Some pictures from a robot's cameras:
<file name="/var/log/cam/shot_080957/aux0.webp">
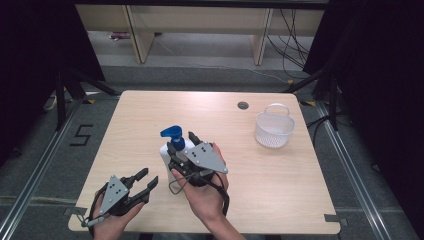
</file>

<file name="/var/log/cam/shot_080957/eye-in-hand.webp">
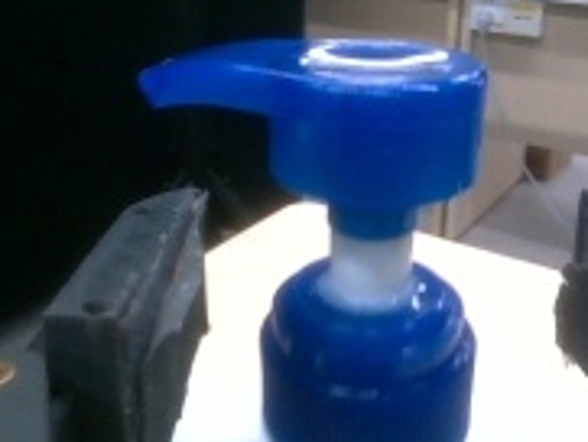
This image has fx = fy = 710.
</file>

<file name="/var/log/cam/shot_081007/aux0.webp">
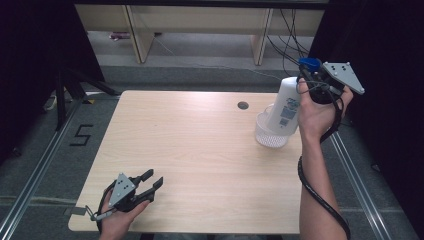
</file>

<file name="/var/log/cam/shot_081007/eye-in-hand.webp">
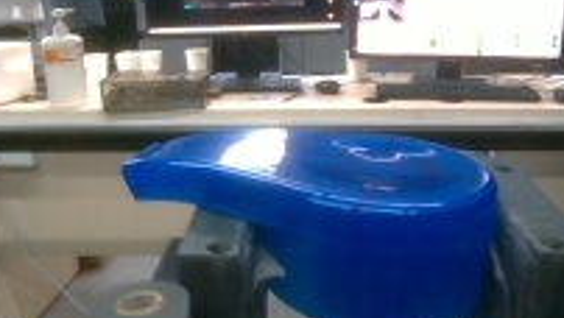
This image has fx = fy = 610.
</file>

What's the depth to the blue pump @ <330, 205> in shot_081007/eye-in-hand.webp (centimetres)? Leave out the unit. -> 8
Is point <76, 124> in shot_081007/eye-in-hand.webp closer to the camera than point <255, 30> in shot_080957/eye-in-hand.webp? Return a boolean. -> true
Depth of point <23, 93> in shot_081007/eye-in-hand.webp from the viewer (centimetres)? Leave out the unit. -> 166
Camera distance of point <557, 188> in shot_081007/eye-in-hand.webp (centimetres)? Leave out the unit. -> 144
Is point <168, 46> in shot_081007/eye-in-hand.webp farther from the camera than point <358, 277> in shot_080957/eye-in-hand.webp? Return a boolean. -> true
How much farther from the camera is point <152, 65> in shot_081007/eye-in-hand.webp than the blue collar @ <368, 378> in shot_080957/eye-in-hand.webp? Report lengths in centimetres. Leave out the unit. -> 178
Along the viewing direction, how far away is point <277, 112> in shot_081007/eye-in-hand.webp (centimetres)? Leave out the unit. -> 143
